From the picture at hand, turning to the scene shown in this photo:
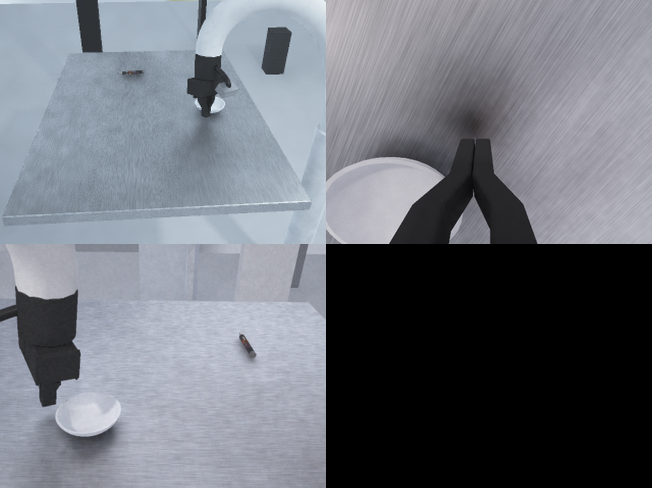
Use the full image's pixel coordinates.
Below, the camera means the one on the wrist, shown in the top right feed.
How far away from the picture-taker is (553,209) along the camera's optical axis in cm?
17.8

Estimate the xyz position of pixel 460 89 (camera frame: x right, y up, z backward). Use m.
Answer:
(-0.019, 0.022, -0.125)

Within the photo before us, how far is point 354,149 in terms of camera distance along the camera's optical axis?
13.5cm

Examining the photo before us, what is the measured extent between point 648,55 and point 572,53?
5.6cm

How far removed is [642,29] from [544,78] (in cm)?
7.1

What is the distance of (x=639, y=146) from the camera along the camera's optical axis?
0.158 meters

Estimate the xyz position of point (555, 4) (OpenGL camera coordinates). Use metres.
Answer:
(0.040, 0.071, -0.111)

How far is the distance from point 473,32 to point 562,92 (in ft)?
0.242

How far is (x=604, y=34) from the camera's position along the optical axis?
0.394 feet

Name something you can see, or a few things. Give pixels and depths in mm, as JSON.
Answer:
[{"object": "bowl", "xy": [374, 199], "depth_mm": 148}]

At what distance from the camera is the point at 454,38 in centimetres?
11.3

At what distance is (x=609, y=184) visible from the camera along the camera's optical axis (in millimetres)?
173

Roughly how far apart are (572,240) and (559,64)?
7.52 inches

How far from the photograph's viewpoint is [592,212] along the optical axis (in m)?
0.185

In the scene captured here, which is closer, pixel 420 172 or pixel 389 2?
pixel 389 2

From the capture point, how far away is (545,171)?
15.9cm
